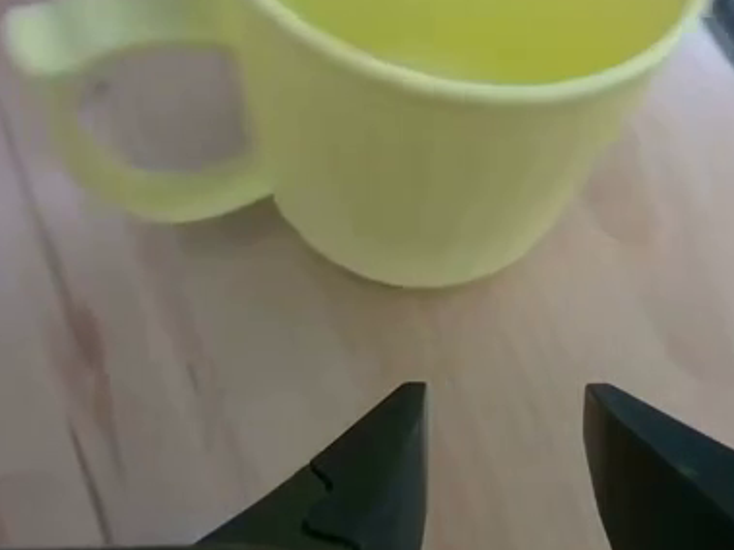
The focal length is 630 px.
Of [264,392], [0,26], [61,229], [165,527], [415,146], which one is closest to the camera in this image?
[415,146]

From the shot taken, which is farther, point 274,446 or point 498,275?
point 274,446

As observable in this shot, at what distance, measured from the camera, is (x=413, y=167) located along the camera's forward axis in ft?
0.35

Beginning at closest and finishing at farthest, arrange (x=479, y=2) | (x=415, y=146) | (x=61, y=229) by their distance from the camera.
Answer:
1. (x=415, y=146)
2. (x=479, y=2)
3. (x=61, y=229)

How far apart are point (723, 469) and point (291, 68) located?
0.265 ft

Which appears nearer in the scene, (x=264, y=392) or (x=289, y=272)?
(x=289, y=272)

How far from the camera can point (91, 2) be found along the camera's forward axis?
103 mm

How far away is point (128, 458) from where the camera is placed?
295mm

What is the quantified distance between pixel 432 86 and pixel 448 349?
0.09 metres

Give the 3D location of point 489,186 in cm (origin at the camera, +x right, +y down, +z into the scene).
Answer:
(2.2, -1.6, 11.2)

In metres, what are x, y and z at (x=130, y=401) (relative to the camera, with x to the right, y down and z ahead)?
(-0.106, 0.058, 0.304)

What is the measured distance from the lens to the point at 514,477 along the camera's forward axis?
0.505ft

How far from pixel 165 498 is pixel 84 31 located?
234 mm

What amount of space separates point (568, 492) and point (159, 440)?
0.672ft

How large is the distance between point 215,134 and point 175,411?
0.16 meters

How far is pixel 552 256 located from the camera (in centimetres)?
17.8

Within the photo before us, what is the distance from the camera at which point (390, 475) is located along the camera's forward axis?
0.07 m

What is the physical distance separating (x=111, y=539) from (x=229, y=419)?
68 millimetres

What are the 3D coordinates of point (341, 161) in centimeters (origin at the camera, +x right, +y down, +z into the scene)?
(-0.4, -2.0, 11.5)

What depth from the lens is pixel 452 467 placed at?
0.15m

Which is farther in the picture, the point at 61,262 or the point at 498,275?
the point at 61,262

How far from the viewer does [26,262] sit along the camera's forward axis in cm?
32.9

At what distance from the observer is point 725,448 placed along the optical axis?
0.07 m
